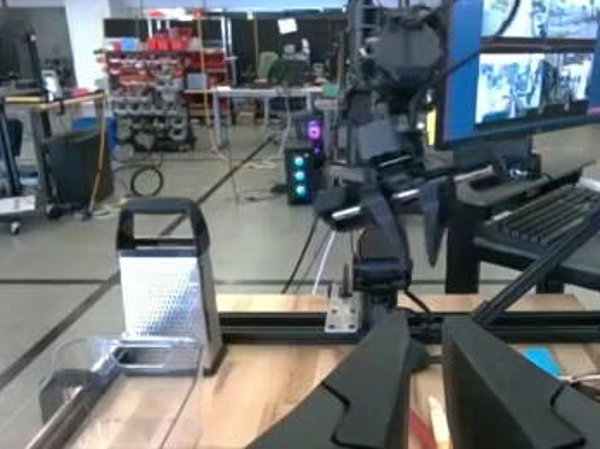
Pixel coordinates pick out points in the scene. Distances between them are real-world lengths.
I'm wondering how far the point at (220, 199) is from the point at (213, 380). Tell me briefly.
About 2.95 m apart.
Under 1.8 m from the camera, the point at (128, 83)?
No.
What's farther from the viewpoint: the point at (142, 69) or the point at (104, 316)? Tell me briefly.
The point at (142, 69), I'd say.
